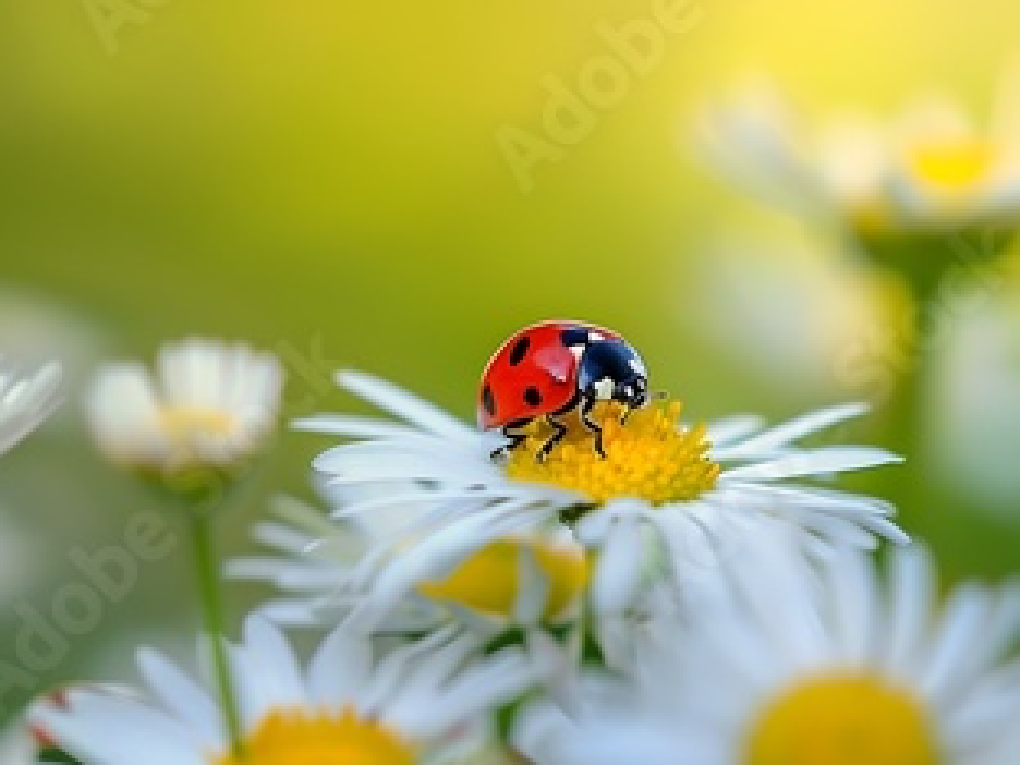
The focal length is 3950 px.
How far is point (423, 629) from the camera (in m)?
0.164
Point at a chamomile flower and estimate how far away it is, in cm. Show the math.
Pixel: (593, 492)
Endpoints: (318, 465), (887, 505)
Apparent size = √((887 - 318)² + (505 - 465)²) = 570 px
Physical size ≈ 2.5 cm
Depth = focal length × physical size / apparent size = 3950 × 2.5 / 570 = 17.3 cm
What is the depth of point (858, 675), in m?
0.141
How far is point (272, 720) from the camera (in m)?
0.156
